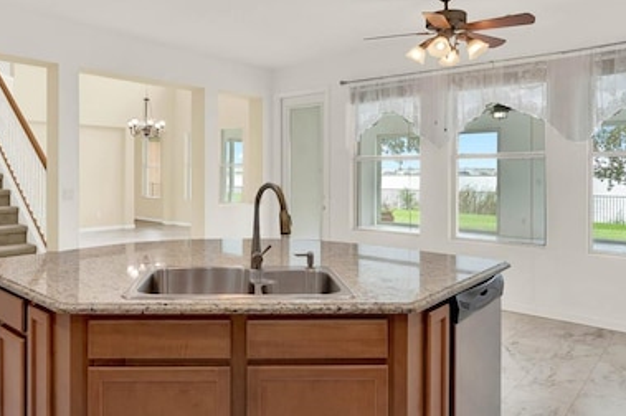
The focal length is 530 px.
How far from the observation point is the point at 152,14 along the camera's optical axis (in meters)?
4.33

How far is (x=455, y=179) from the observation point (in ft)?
18.3

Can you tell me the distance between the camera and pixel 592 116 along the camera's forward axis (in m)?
4.70

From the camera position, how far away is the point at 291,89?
6.68m

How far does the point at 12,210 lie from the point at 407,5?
429cm

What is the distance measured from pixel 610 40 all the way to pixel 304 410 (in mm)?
4252

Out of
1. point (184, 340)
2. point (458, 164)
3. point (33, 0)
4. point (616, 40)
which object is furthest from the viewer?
point (458, 164)

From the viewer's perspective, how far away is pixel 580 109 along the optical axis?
15.5ft

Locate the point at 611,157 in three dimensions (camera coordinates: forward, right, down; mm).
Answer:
(4767, 2446, -433)

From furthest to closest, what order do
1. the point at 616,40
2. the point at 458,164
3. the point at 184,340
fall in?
1. the point at 458,164
2. the point at 616,40
3. the point at 184,340

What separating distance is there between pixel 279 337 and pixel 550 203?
12.9 feet

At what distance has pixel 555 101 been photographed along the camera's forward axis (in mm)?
4847

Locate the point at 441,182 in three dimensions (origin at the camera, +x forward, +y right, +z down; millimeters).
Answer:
(5592, 1271, -270)

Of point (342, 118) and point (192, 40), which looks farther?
point (342, 118)

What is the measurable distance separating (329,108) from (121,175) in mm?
6244

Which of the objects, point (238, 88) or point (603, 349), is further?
point (238, 88)

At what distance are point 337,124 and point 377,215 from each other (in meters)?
1.15

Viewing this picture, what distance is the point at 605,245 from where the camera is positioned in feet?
15.9

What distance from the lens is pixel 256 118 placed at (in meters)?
6.91

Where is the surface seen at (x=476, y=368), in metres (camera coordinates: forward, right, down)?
(2.32, 0.65, 0.65)

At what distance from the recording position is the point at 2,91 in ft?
19.6

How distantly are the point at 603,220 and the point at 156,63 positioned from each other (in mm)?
4373

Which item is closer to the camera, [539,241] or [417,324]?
[417,324]
